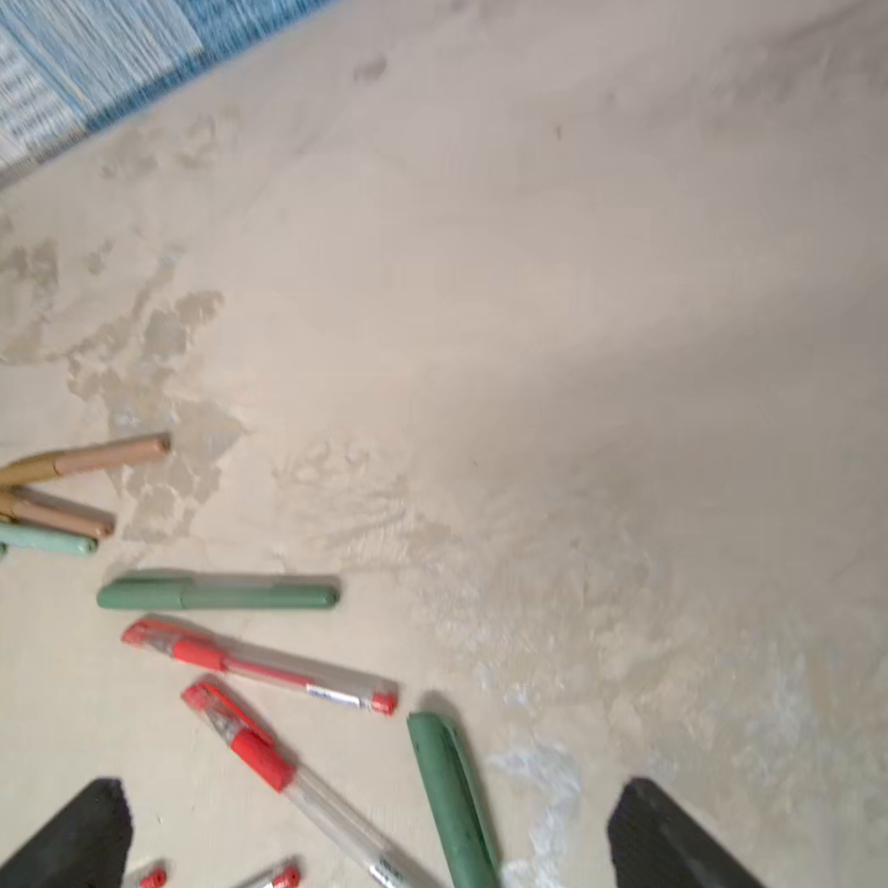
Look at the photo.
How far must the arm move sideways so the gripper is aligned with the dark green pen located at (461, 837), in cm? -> right by 3.3cm
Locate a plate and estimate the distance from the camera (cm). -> no plate in this image
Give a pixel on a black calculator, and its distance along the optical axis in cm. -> no black calculator in view
